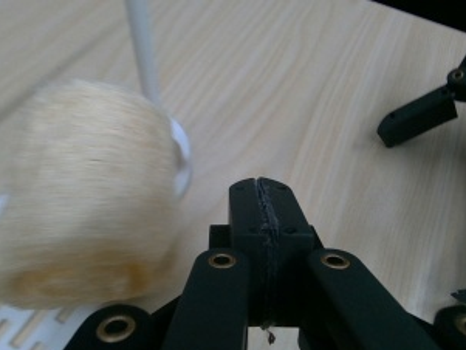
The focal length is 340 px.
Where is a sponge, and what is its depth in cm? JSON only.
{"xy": [82, 236], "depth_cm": 11.1}
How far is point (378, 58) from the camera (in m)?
0.258
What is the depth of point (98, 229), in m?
0.112
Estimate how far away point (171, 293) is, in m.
0.152
